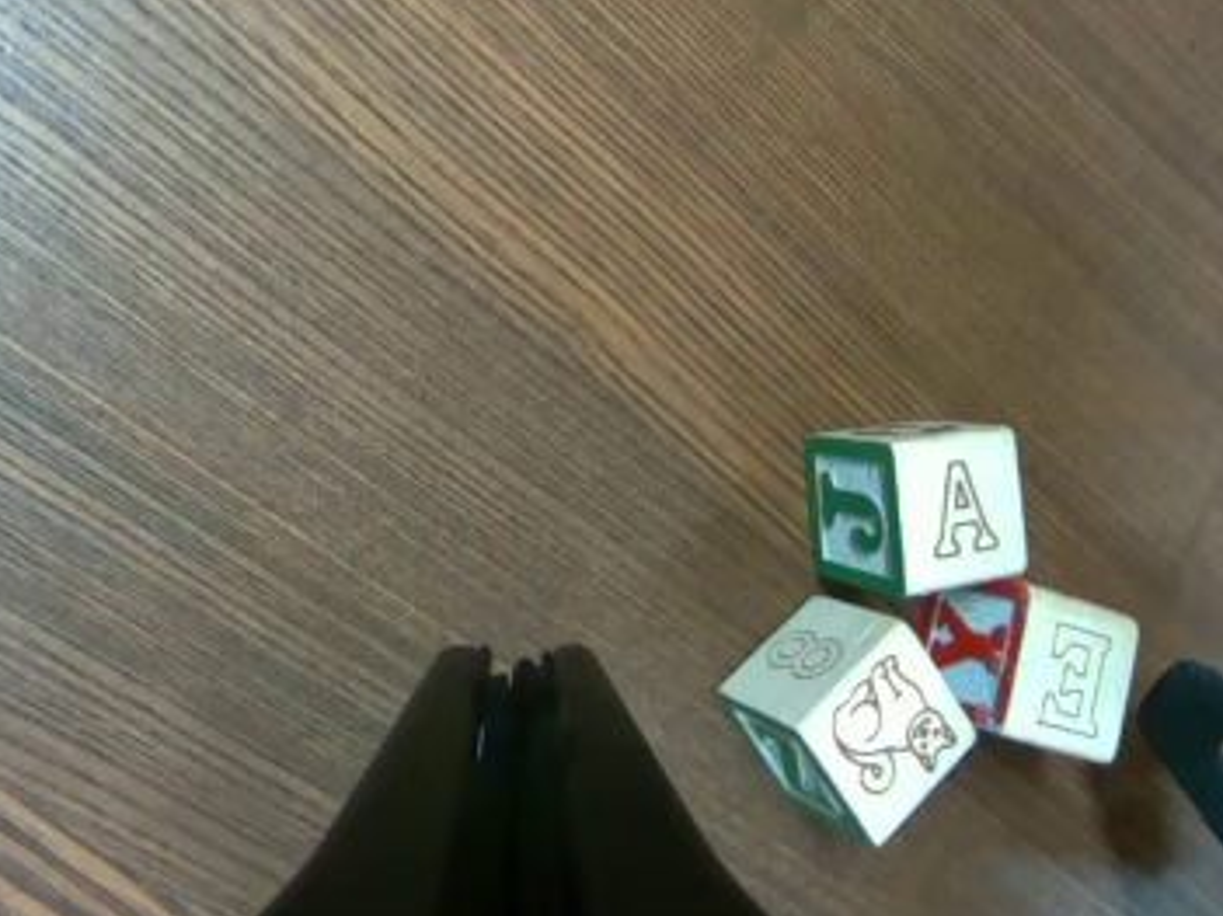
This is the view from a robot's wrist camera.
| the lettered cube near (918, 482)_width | 4.0 cm |
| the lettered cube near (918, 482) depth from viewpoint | 21.5 cm |
